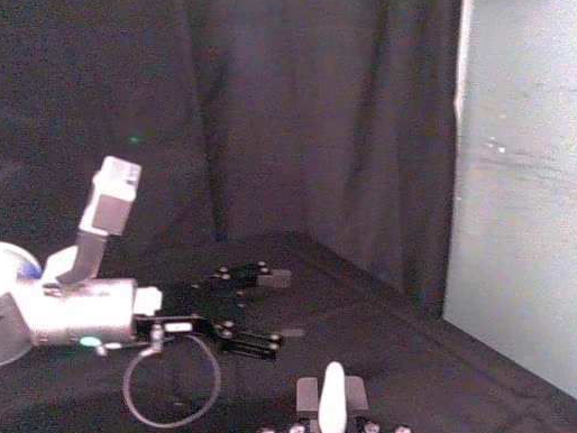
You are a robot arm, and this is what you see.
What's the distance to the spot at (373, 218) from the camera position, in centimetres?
95.4 cm

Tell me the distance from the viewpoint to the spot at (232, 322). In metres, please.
0.397 m

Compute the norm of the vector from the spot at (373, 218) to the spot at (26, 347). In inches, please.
28.2 in

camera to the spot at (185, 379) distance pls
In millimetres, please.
505 mm

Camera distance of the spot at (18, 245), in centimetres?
78.3 cm

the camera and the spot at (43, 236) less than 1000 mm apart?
yes

